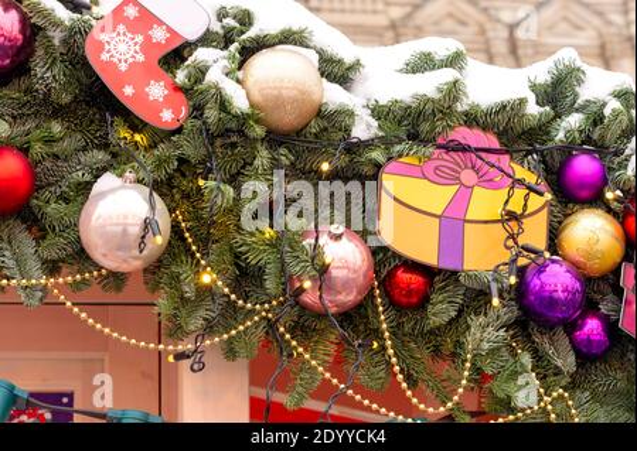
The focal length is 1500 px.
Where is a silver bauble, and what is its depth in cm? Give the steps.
Position in the image: (122, 225)
Edges: (109, 173), (132, 272)
Apparent size = sqrt((132 - 109)^2 + (272 - 173)^2) = 102 px
Real size ≈ 10.9 cm
Depth = focal length * real size / apparent size = 1500 * 10.9 / 102 = 160.3 cm
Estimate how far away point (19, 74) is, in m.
1.653
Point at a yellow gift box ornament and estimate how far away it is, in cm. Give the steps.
Position in the image: (459, 205)
Edges: (380, 207), (548, 204)
Apparent size = sqrt((548 - 380)^2 + (207 - 204)^2) = 168 px
Real size ≈ 19.3 cm
Depth = focal length * real size / apparent size = 1500 * 19.3 / 168 = 172.3 cm
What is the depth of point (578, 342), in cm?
174.8
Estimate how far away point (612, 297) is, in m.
1.766
